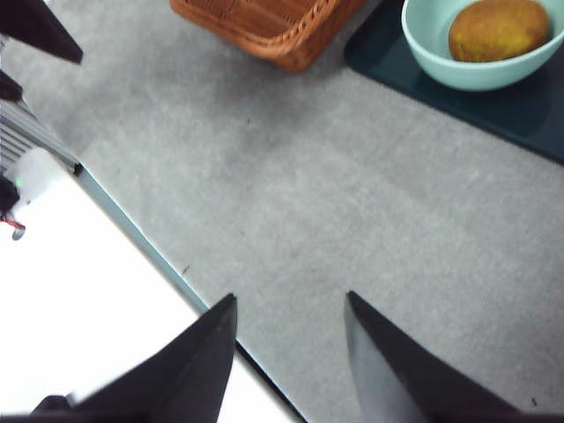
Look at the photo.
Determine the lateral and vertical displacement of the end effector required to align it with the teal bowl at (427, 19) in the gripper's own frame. The alignment correction needed for the teal bowl at (427, 19) in gripper coordinates is 4.5 in to the right and 3.9 in up.
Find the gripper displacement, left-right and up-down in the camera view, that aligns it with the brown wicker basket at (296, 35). The move is 0.2 in to the right and 3.5 in up.
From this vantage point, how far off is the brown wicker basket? Estimated at 13.4 in.
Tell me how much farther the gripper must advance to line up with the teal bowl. Approximately 10.3 in.
